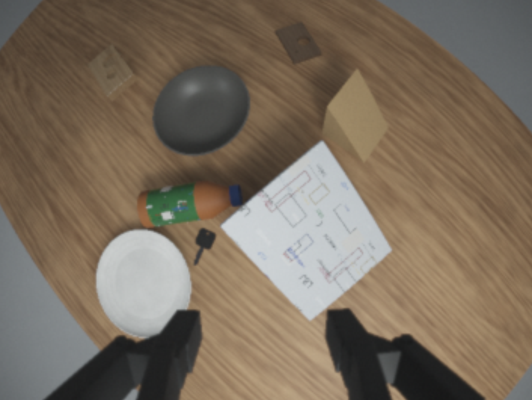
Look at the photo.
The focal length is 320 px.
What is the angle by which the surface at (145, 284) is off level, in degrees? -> 0
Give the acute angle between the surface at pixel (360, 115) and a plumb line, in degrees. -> 40
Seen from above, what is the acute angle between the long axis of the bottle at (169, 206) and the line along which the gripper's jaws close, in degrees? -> 6
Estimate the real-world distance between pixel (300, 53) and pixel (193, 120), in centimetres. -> 20.8
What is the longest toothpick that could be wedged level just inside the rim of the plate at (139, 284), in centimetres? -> 16.5
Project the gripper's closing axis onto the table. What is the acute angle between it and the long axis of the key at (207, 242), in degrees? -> 66
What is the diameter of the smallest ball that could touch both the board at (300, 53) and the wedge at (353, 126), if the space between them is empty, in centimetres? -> 9.4
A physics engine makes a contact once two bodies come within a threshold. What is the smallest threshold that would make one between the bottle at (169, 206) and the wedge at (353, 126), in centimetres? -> 14.7
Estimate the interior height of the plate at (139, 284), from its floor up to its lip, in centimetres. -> 1.7
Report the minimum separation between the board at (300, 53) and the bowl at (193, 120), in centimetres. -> 9.9
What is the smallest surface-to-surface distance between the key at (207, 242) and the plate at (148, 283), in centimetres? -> 1.3
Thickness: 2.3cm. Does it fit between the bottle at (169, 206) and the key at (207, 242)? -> no
